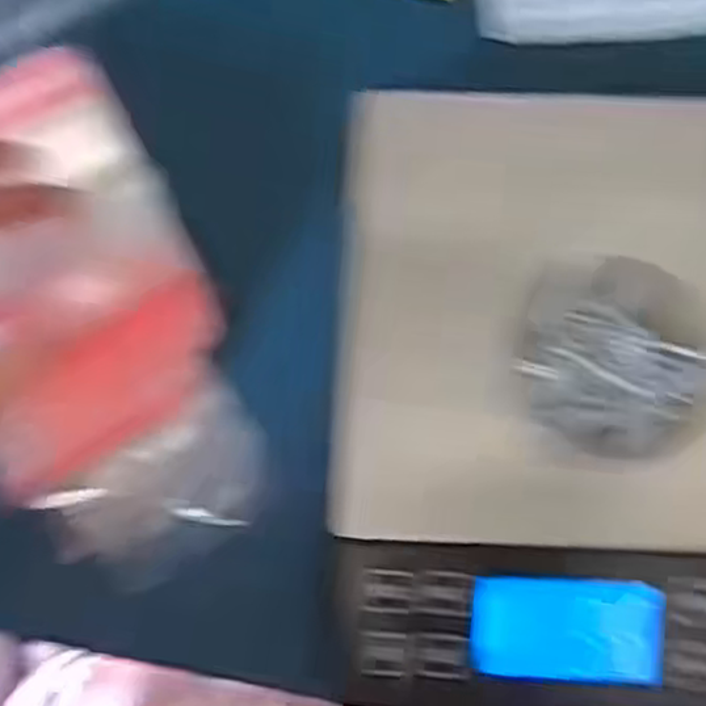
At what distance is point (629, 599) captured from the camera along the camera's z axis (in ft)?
1.026

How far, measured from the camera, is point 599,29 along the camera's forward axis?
367 mm

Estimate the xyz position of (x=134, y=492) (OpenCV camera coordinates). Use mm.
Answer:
(-76, 50, 349)

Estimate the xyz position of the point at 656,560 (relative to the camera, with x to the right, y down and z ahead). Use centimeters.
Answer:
(10.4, 7.1, 31.3)

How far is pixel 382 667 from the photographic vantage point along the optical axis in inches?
12.78

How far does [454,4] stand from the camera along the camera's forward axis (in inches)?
14.78

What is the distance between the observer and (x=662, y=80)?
381mm

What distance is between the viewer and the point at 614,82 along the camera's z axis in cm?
38.2

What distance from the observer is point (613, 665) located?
1.027 ft

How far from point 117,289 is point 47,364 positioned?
1.36 inches

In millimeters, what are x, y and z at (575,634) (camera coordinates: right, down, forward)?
(76, 96, 315)

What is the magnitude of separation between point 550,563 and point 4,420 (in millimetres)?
185

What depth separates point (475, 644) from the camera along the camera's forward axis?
31.9cm

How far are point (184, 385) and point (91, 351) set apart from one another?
0.124 ft

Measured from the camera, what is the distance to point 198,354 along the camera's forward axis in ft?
1.166

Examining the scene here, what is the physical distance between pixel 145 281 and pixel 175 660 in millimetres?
136

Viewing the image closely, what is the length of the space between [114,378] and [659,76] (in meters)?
0.247
